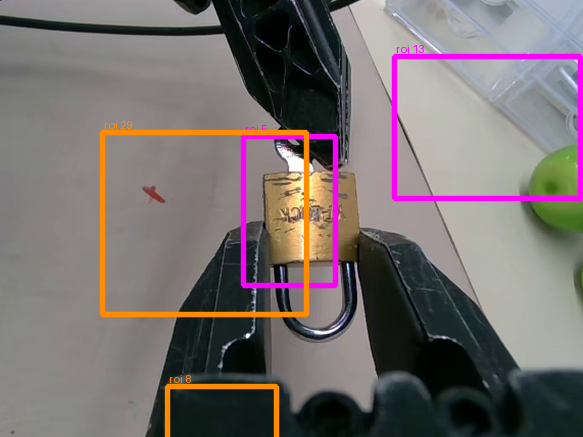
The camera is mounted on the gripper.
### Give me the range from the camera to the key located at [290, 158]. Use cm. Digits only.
11.8

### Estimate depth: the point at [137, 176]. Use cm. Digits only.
24.3

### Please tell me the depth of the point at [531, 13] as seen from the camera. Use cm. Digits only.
35.1

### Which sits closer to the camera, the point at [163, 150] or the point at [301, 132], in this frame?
point at [301, 132]

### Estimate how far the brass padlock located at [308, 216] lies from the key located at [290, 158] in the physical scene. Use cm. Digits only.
2.0

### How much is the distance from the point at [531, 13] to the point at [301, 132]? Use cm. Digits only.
35.1

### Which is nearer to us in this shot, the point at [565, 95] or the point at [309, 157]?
point at [309, 157]

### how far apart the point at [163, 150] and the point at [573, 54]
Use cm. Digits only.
34.7

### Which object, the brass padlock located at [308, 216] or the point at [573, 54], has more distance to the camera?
point at [573, 54]

